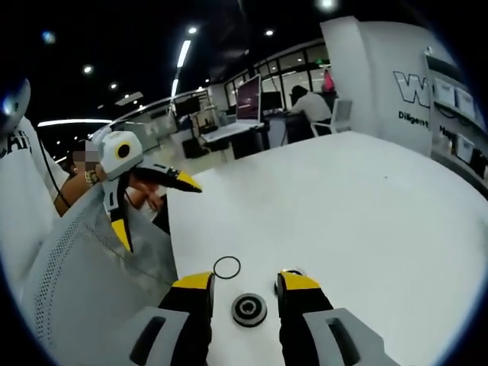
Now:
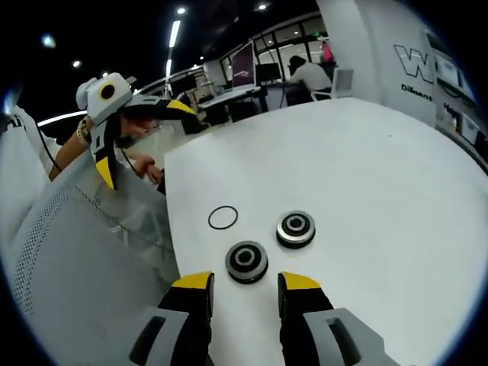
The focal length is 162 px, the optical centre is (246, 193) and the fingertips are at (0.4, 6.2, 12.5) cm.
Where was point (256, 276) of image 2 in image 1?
[257, 322]
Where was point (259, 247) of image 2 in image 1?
[260, 299]
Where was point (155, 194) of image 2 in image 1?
[160, 234]
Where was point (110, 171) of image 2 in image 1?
[126, 232]
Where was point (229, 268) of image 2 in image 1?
[233, 315]
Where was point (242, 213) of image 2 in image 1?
[243, 263]
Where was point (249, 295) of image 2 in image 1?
[251, 336]
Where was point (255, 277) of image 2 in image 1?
[256, 323]
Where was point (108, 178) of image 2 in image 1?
[124, 239]
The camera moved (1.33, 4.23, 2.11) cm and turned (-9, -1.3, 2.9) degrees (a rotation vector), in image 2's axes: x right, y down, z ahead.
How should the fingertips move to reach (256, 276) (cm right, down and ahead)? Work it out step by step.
Match in image 1: (257, 322)
Lens distortion: too large to triangulate
Depth ≈ 13.6 cm
Right of the camera ≈ 0.9 cm
Down from the camera ≈ 7.7 cm
Offset = (right, down, depth) − fingertips = (0.9, 7.7, 13.6) − (0.4, 6.2, 12.5) = (0.5, 1.5, 1.1) cm
Would the fingertips close on that exact spot? maybe
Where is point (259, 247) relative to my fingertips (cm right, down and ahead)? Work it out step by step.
Match in image 1: (260, 299)
Lens distortion: too large to triangulate
Depth ≈ 15.6 cm
Right of the camera ≈ 1.4 cm
Down from the camera ≈ 5.4 cm
Offset = (right, down, depth) − fingertips = (1.4, 5.4, 15.6) − (0.4, 6.2, 12.5) = (1.0, -0.8, 3.1) cm
Would the fingertips close on that exact spot? no
